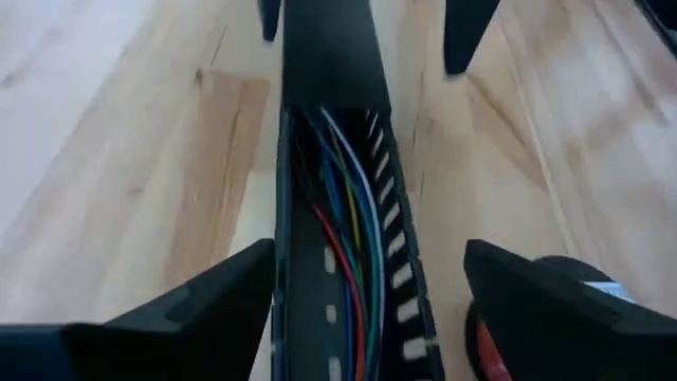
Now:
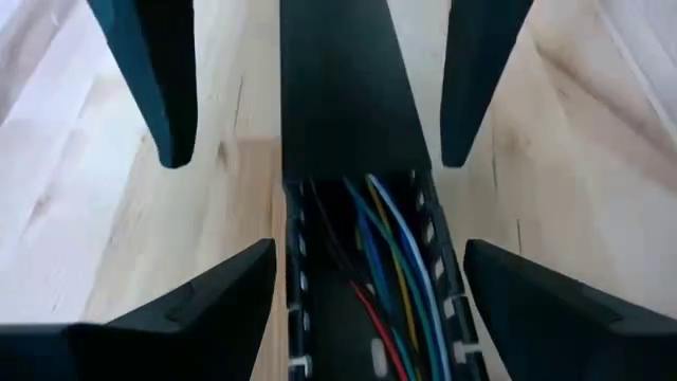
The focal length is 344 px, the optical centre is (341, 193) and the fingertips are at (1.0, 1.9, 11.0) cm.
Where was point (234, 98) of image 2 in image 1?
[216, 39]
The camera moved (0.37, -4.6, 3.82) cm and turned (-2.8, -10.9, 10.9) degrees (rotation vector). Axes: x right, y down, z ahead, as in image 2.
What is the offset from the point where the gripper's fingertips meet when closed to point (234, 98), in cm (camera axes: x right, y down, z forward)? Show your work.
Same point in image 1: (216, 39)
Lens distortion: small
With the camera's turn undone = (216, 39) rotated by (2.8, 10.9, -10.9) degrees = (257, 47)
Parallax in y = 47 - 98 = -51 px
Pixels from centre = 47 - 193 = -146 px
Depth = (focal length * move down - pixels from centre * move ahead) / parallax = (344 * (-4.6) - (-146) * 3.82) / (-51) = (-1582.4 - (-557.72)) / (-51) = -1024.68 / (-51) = 20.1 cm
Right of the camera = (x - centre x) * depth / focal length = (234 - 341) * 20.1 / 344 = -6.3 cm
Down from the camera = (y - centre y) * depth / focal length = (98 - 193) * 20.1 / 344 = -5.6 cm
Offset = (right, down, depth) - fingertips = (-6.3, -5.6, 20.1) - (1.0, 1.9, 11.0) = (-7.3, -7.5, 9.1) cm
Between the fingers? no
